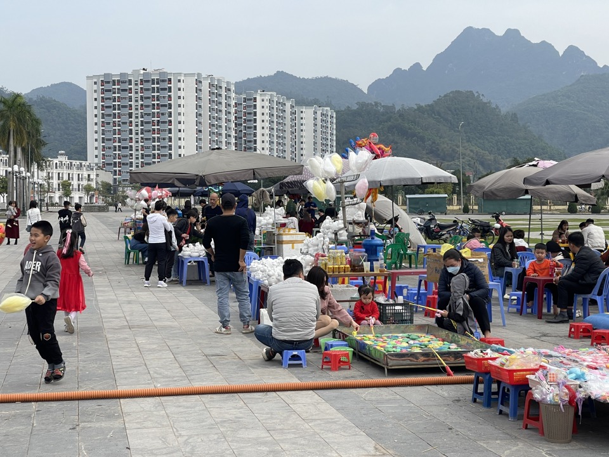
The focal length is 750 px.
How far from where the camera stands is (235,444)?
496cm

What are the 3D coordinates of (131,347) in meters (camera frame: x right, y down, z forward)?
(-1.95, 1.34, 8.41)

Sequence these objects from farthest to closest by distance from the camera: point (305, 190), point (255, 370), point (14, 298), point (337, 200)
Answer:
point (337, 200) → point (305, 190) → point (255, 370) → point (14, 298)

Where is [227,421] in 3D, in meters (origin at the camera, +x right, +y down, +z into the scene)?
(-0.57, 1.43, 5.51)

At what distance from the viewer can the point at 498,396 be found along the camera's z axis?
232 inches

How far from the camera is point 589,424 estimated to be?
5512 mm

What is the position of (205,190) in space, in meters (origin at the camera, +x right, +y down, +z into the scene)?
(-3.85, -1.49, 28.92)

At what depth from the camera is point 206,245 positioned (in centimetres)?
975

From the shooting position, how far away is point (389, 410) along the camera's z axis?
230 inches

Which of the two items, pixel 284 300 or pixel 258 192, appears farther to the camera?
pixel 258 192

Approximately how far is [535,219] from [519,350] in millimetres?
43487

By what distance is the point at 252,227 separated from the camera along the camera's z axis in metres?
14.6

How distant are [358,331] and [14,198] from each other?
68130 millimetres

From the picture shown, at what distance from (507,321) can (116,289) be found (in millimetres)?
7264

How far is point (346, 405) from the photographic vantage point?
5984 millimetres

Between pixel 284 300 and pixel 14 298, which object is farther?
pixel 284 300

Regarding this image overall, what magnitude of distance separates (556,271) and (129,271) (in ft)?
33.9

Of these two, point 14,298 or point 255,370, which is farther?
point 255,370

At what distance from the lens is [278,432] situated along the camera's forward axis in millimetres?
5242

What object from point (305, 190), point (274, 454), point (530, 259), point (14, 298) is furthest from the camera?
point (305, 190)

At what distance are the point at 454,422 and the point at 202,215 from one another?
14.5 metres

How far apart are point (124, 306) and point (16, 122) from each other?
64251mm

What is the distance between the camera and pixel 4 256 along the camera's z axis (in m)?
22.0
